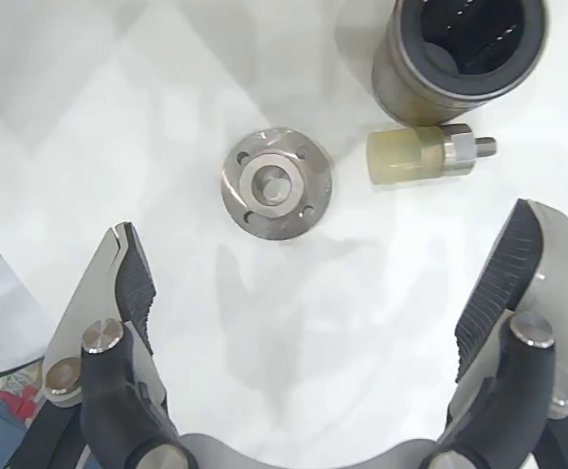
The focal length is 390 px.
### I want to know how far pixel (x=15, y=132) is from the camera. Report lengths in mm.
230 mm.

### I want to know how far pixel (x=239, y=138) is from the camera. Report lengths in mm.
213 mm.

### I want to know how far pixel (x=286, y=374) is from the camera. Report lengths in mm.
233 mm.

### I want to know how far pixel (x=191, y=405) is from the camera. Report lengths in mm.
243 mm.

